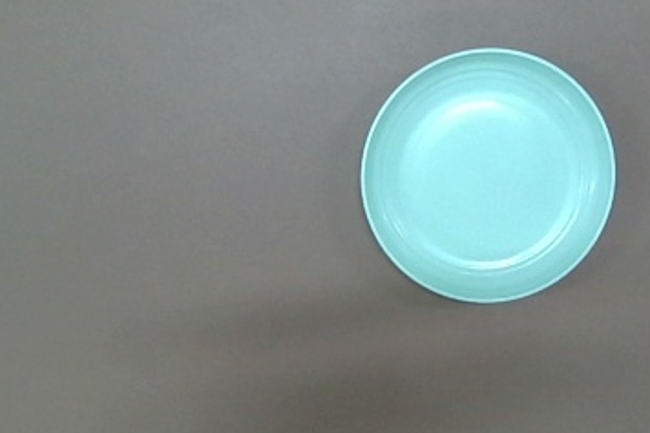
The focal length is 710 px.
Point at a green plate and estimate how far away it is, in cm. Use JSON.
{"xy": [490, 174], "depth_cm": 56.5}
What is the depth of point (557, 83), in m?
0.543
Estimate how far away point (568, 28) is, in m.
0.559
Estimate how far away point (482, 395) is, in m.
0.591
